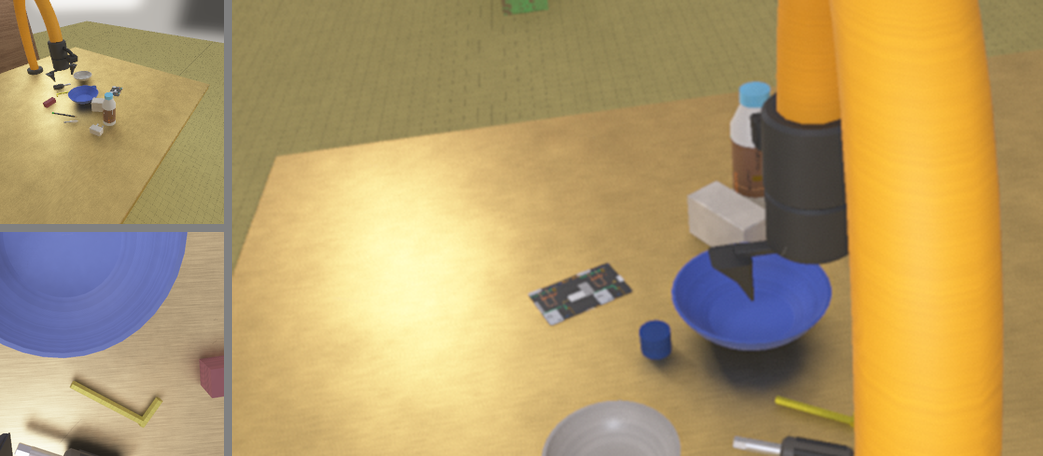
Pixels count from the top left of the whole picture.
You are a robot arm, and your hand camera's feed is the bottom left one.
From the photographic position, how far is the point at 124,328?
157 mm

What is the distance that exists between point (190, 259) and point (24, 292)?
110mm

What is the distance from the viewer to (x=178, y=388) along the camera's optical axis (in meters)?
0.20

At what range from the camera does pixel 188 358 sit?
198 mm

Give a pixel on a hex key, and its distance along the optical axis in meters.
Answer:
(117,407), 0.201 meters

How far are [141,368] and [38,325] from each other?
0.08m

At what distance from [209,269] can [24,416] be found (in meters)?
0.17

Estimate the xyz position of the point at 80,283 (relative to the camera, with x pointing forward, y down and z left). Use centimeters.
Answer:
(17.5, -4.0, 2.1)

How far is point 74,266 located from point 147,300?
5.4cm

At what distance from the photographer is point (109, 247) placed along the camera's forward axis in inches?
6.68

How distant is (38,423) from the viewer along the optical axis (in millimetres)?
207

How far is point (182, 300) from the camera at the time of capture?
18.6cm

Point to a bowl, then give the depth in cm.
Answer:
[58, 276], 17.3 cm

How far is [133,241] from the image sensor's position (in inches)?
6.50

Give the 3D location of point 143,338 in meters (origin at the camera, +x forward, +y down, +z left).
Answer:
(0.192, -0.004, -0.023)

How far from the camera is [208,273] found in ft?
0.60
